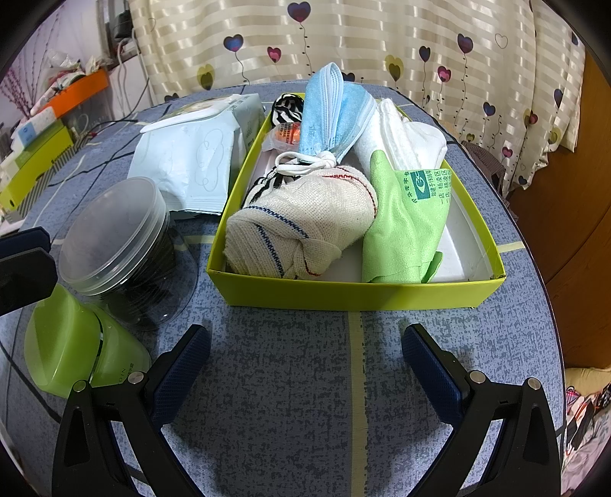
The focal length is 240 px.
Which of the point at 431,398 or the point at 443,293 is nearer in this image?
the point at 431,398

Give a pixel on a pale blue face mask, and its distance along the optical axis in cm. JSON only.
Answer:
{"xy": [332, 115], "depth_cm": 13.5}

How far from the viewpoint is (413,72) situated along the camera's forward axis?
0.402 metres

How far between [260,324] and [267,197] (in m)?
0.063

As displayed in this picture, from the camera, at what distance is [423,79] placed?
1.378 feet

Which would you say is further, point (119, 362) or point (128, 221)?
point (128, 221)

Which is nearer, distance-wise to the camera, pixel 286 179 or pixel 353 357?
pixel 353 357

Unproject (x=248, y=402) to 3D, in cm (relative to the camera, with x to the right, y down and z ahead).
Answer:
(-2.6, 6.6, 9.2)

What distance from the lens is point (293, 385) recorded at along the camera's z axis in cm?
9.8

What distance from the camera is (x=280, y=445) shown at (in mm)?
80

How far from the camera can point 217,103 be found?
0.440 ft

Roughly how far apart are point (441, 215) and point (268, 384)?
132mm

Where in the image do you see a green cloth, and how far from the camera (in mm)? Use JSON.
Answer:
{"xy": [404, 230], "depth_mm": 118}

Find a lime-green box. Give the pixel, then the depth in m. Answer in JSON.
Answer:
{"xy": [354, 294], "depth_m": 0.102}

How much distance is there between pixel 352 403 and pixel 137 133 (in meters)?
0.488

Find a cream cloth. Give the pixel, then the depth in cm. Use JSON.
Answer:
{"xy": [305, 224], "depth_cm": 9.6}

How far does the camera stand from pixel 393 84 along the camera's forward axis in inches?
18.28

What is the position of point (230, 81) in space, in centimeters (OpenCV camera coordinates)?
(-17.8, -42.8, 42.2)

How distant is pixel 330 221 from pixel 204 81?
59.4 cm

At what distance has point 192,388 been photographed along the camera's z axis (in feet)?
0.309

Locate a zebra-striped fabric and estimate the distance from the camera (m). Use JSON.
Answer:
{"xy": [285, 109], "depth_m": 0.193}

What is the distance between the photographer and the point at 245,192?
0.456ft

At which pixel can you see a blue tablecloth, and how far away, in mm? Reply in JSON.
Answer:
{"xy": [285, 382], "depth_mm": 99}
